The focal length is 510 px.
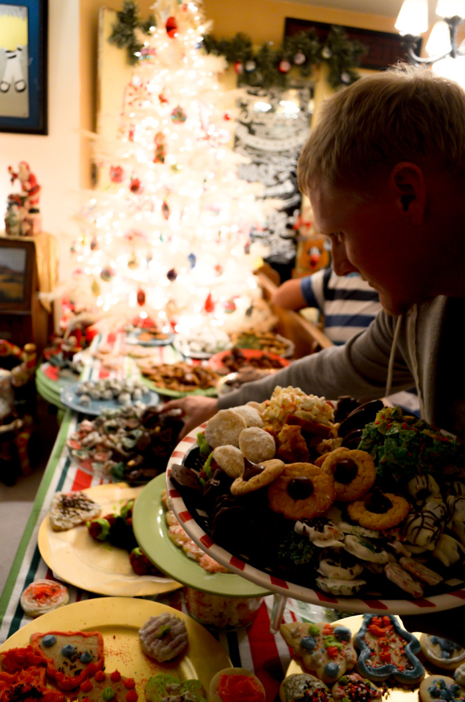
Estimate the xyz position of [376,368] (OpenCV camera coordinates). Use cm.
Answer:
(37, 4, 129)

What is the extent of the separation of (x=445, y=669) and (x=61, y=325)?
2986 mm

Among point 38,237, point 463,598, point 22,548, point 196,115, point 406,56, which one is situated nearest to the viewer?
point 463,598

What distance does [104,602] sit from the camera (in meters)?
1.04

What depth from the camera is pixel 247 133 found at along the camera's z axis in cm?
447

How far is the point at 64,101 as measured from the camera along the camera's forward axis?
12.9 feet

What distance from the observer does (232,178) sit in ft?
10.5

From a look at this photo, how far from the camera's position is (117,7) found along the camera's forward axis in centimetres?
395

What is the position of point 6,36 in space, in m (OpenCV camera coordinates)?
(-1.66, -2.32, 3.73)

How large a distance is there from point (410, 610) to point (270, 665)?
48cm

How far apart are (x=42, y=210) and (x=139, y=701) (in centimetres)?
397

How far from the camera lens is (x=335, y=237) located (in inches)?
35.8

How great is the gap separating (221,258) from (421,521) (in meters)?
2.68

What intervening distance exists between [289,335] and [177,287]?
31.8 inches

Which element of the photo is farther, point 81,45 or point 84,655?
point 81,45

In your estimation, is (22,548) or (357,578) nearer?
(357,578)

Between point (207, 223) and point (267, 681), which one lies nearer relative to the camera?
point (267, 681)

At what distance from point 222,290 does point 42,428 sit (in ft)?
5.00

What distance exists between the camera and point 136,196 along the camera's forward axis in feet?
9.64

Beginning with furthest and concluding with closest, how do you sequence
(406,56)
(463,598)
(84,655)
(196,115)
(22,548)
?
(406,56), (196,115), (22,548), (84,655), (463,598)

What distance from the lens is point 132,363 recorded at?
263cm

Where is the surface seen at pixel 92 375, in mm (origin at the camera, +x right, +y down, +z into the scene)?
(-661, 116, 2396)

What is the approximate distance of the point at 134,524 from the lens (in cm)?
114
